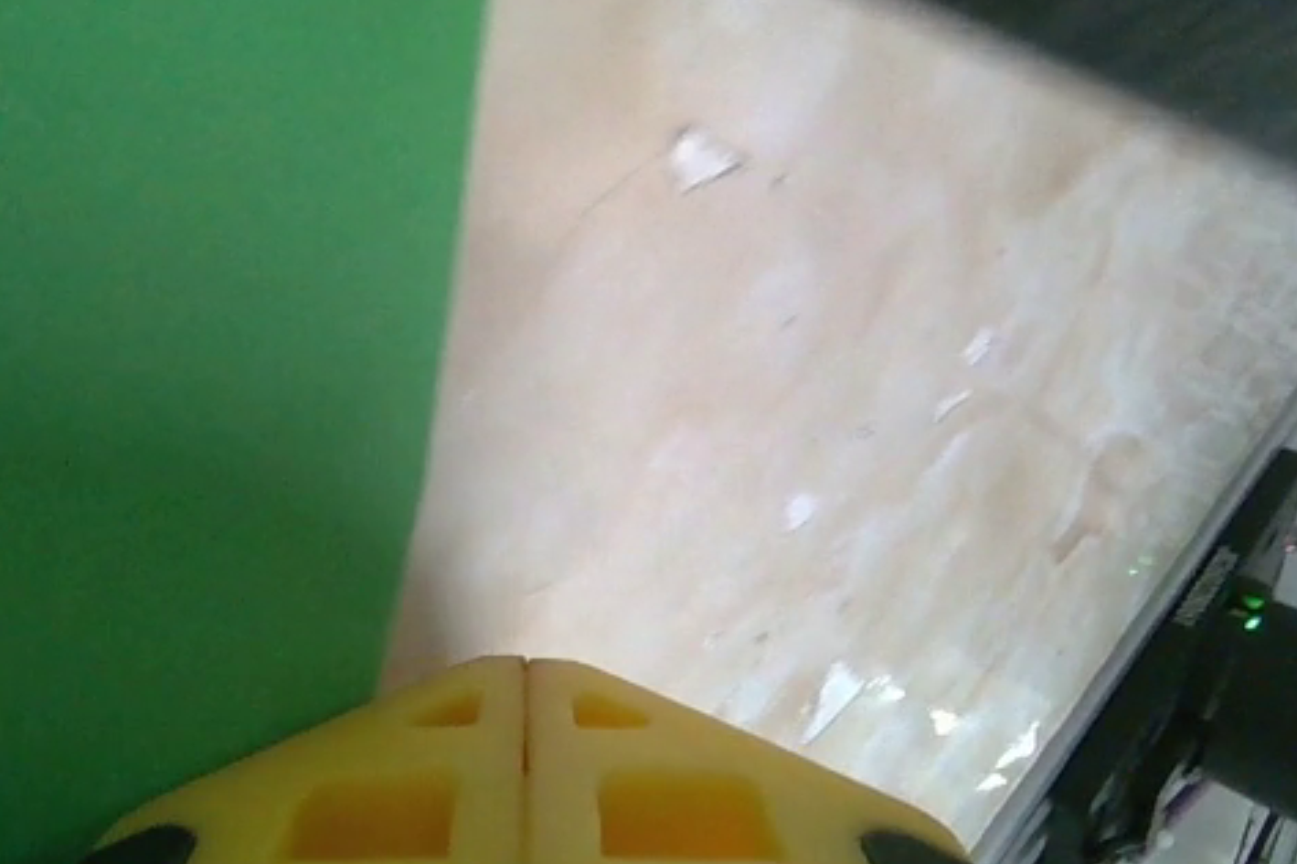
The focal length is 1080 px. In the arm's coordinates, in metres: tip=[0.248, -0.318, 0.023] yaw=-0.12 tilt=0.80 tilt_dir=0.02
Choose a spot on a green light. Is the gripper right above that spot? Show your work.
Green light: pixel (1254, 621)
Spot straight below the gripper: (468, 677)
Error right in the image ≈ 0.308 m
Error up in the image ≈ -0.138 m (measured in the arm's xy plane; from this camera angle, the point appears above the landing spot)
Image right, in the arm's axes = (cos(yaw), sin(yaw)) = (cos(-0.12), sin(-0.12)) = (0.993, -0.120)
Image up, in the arm's axes = (-sin(yaw), cos(yaw)) = (0.120, 0.993)
Move = error right × image right + error up × image up = 0.308 × (0.993, -0.120) + (-0.138) × (0.120, 0.993) = (0.289, -0.174) m
Target = tip + move = (0.248, -0.318) + (0.289, -0.174) = (0.537, -0.492) m
Length of the move = √(0.289² + (-0.174)²) = 0.337 m
Lined up (within 0.02 m)? 0.337 ≥ 0.02, so no
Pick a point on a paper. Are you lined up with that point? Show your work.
Paper: pixel (69, 341)
Spot straight below the gripper: (468, 677)
Error right in the image ≈ -0.031 m
Error up in the image ≈ 0.042 m
Image right, in the arm's axes = (cos(yaw), sin(yaw)) = (cos(-0.12), sin(-0.12)) = (0.993, -0.120)
Image up, in the arm's axes = (-sin(yaw), cos(yaw)) = (0.120, 0.993)
Move = error right × image right + error up × image up = -0.031 × (0.993, -0.120) + 0.042 × (0.120, 0.993) = (-0.026, 0.045) m
Target = tip + move = (0.248, -0.318) + (-0.026, 0.045) = (0.222, -0.273) m
Length of the move = √((-0.026)² + 0.045²) = 0.052 m
Lined up (within 0.02 m)? 0.052 ≥ 0.02, so no
